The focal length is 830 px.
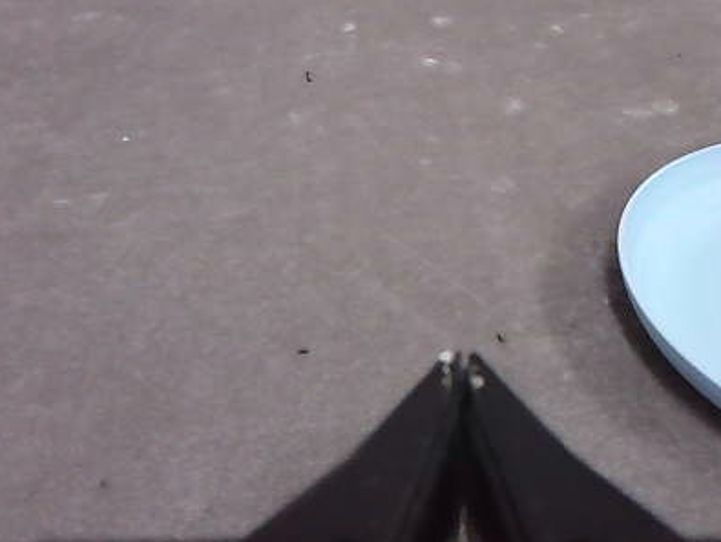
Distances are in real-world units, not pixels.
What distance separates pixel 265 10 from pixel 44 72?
6.12 inches

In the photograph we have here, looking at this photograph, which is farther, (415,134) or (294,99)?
(294,99)

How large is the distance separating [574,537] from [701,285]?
0.851 ft

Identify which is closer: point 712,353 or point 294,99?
point 712,353

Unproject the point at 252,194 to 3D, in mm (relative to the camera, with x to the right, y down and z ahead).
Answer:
(-50, -36, 395)

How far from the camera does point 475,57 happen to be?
0.511 meters

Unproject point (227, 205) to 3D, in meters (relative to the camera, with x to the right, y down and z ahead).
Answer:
(-0.061, -0.030, 0.389)

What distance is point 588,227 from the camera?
1.171 feet

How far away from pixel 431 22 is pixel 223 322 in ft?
1.049

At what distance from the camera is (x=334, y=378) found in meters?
0.295

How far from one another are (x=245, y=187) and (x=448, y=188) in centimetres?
9.6

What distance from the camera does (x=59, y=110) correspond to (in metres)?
0.480

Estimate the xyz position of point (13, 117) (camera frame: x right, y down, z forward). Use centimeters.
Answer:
(-18.7, -8.4, 47.4)

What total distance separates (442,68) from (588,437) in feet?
0.974

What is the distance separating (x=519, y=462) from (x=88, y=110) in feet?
1.420

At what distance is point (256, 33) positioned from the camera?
56.0cm

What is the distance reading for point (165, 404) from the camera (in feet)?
0.959

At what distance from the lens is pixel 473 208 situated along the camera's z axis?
0.375m

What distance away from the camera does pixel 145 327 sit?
32.5 centimetres

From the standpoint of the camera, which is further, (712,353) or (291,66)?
(291,66)

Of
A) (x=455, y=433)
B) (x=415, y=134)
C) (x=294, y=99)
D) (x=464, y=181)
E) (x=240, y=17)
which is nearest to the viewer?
(x=455, y=433)

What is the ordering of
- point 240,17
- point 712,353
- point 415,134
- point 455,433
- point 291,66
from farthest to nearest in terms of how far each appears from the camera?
point 240,17, point 291,66, point 415,134, point 712,353, point 455,433

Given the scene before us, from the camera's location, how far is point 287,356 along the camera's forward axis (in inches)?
12.03
